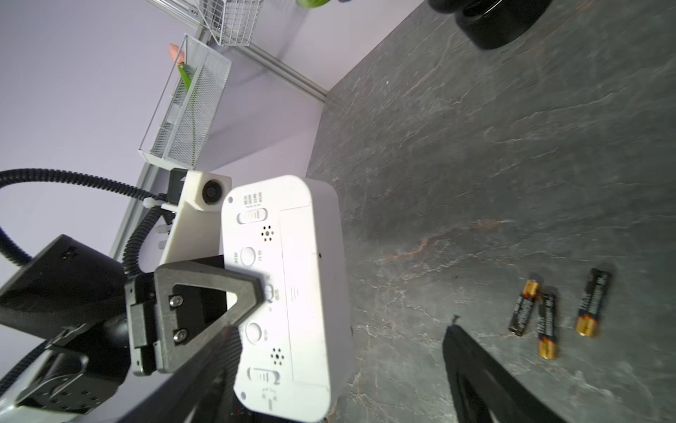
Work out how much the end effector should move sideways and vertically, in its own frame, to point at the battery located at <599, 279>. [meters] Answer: 0.180 meters to the right / 0.029 meters down.
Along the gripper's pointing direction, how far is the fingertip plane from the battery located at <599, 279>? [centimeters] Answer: 6.5 centimeters.
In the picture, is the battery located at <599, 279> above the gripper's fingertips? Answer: Yes.
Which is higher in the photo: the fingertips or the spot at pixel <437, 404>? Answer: The fingertips.
